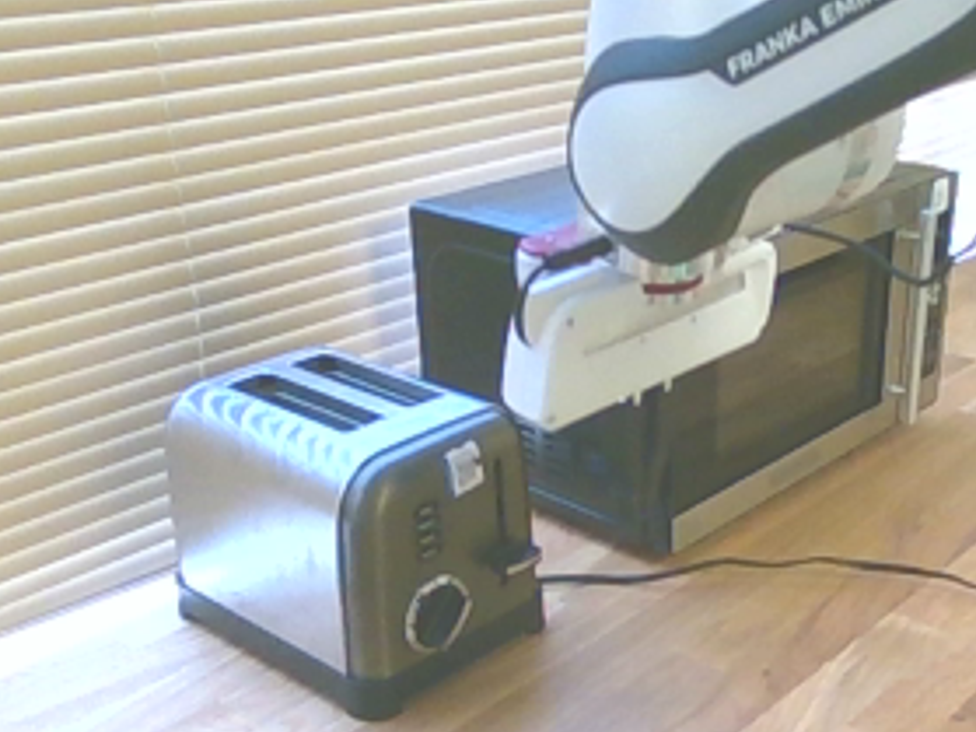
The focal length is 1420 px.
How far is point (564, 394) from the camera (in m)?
0.771
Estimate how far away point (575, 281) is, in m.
0.760
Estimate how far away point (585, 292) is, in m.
0.754
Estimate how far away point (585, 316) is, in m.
0.756
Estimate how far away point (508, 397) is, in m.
0.776
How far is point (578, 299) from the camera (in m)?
0.749
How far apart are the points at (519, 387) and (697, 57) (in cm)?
23.4
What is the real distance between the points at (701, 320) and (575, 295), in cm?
11.2
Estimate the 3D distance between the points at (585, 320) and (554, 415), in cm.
5.4
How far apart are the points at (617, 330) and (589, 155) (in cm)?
17.0
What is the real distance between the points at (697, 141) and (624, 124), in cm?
3.6
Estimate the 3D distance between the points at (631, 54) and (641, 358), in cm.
22.4
